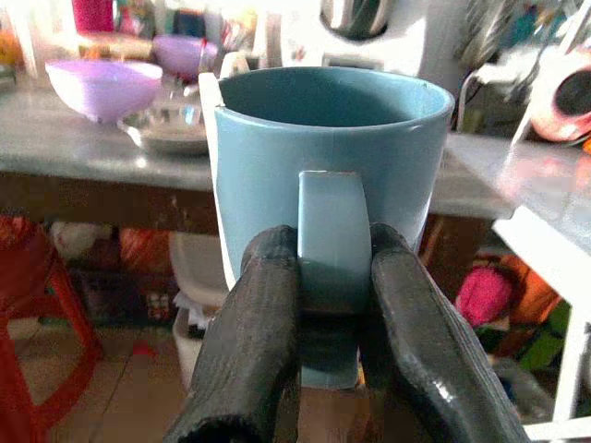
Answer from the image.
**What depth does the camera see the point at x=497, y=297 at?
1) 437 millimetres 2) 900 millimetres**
2)

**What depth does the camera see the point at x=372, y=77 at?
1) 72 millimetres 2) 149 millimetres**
2)

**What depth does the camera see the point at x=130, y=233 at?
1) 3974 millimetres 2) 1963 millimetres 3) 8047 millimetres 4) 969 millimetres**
4)

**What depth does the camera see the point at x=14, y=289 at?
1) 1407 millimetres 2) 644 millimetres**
2)

